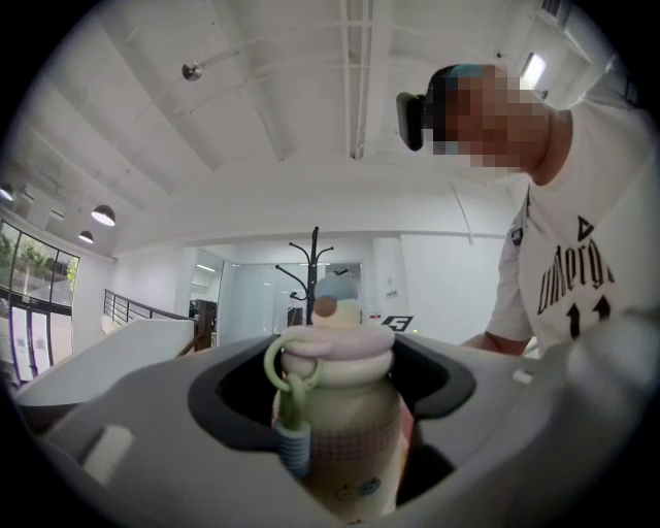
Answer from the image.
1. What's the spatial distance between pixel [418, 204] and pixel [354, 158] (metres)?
I get 1.206 metres.
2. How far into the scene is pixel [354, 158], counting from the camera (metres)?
Looks like 2.144 metres.
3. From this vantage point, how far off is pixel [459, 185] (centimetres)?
Roughly 193.2 centimetres from the viewpoint.
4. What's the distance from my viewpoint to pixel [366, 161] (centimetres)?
213.0 centimetres from the camera.
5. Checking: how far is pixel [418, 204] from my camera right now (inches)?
The camera is 73.2 inches from pixel [418, 204].
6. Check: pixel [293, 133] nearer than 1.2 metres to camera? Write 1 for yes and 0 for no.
0
